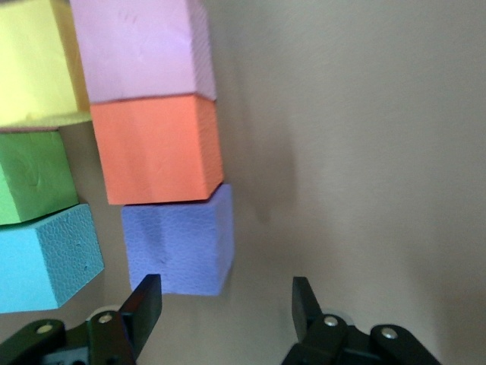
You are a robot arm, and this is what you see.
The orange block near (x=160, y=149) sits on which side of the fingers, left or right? left
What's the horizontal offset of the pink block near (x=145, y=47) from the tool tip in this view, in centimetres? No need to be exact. left: 4 centimetres
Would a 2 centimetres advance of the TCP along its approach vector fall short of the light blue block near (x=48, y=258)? yes
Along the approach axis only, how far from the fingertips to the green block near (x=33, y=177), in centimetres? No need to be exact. 4 centimetres
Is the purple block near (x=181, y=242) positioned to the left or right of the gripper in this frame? left
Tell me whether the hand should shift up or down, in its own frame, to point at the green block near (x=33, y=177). up
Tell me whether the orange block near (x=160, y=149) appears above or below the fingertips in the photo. above
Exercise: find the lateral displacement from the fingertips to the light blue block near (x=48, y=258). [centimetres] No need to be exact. left: 12 centimetres
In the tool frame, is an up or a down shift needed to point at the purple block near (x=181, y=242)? up
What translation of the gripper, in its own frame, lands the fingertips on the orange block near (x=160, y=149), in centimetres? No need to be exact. left: 4 centimetres, up: 8 centimetres, forward: 1 centimetre
